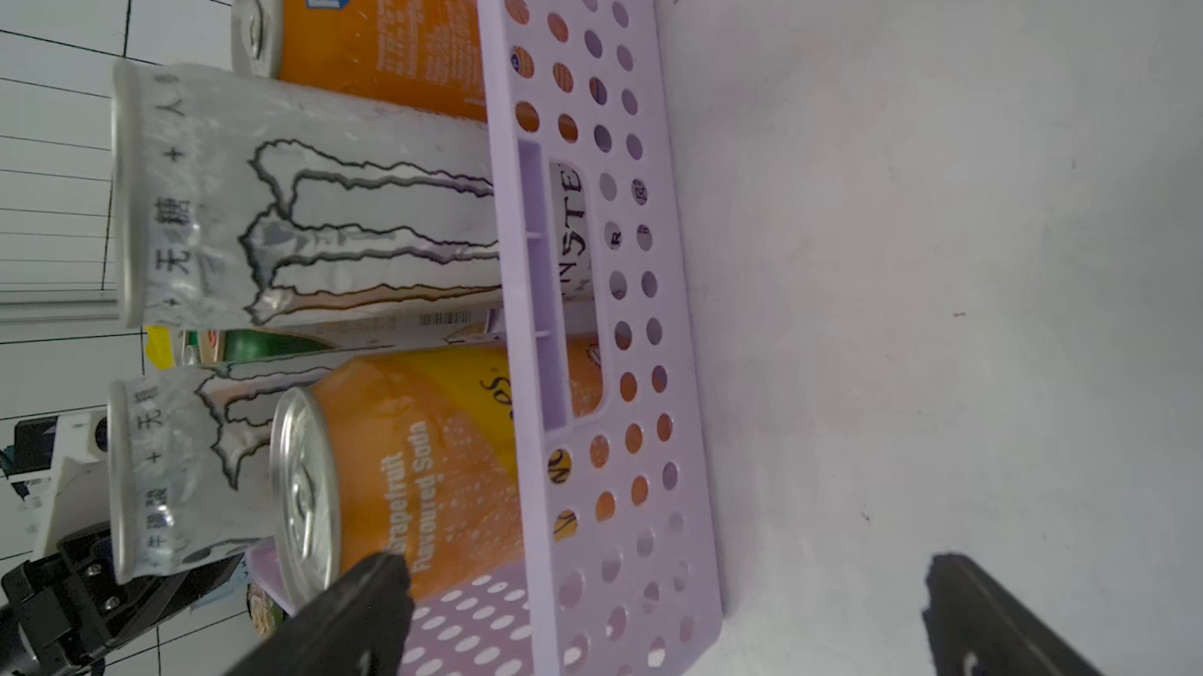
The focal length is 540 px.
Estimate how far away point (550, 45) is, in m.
0.164
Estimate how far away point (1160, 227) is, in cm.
11.4
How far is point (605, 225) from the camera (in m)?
0.174
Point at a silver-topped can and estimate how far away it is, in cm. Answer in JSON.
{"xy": [301, 205], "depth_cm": 12.8}
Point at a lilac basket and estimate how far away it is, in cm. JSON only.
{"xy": [557, 661], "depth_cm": 13.2}
